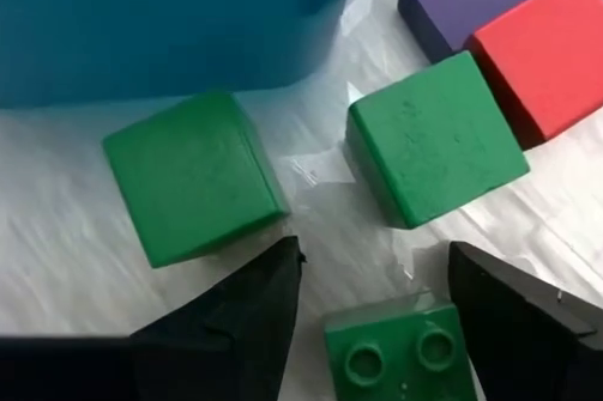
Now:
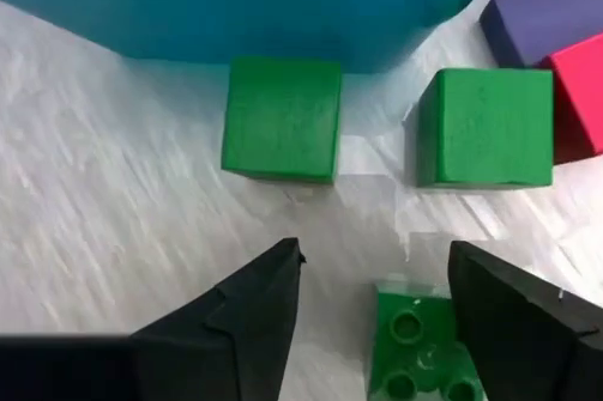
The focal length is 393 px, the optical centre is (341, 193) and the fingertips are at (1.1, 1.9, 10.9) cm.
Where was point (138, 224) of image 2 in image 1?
[37, 303]
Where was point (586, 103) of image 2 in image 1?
[526, 83]
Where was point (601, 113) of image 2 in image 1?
[545, 91]
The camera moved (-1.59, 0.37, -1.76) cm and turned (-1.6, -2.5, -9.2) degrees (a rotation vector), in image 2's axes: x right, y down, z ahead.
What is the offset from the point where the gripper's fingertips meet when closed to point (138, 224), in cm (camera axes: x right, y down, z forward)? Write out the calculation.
In image 1: (37, 303)
Lens distortion: small
With the camera's turn undone = (37, 303) rotated by (1.6, 2.5, 9.2) degrees = (53, 241)
Shift in x = 53 - 138 = -85 px
Pixels from centre = 53 - 341 = -288 px
Depth = (focal length · move right - pixels from centre · move ahead) / shift = (393 · (-1.59) - (-288) · (-1.76)) / (-85) = (-624.87 - 506.88) / (-85) = -1131.75 / (-85) = 13.3 cm
Right of the camera = (x - centre x) · depth / focal length = (138 - 341) · 13.3 / 393 = -6.9 cm
Down from the camera = (y - centre y) · depth / focal length = (224 - 193) · 13.3 / 393 = 1.0 cm
From the fingertips = (right, down, depth) - fingertips = (-6.9, 1.0, 13.3) - (1.1, 1.9, 10.9) = (-8.0, -0.9, 2.4) cm
Would the fingertips close on that exact spot? no
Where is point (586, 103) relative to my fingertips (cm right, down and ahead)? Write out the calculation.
In image 1: (526, 83)
Lens distortion: small, but the point shifts too little to triangulate reliably
Depth by eye ≈ 10.3 cm
Right of the camera = (x - centre x) · depth / focal length = (586 - 341) · 10.3 / 393 = 6.4 cm
Down from the camera = (y - centre y) · depth / focal length = (103 - 193) · 10.3 / 393 = -2.4 cm
From the fingertips = (right, down, depth) - fingertips = (6.4, -2.4, 10.3) - (1.1, 1.9, 10.9) = (5.3, -4.3, -0.6) cm
Would the fingertips close on that exact spot? no
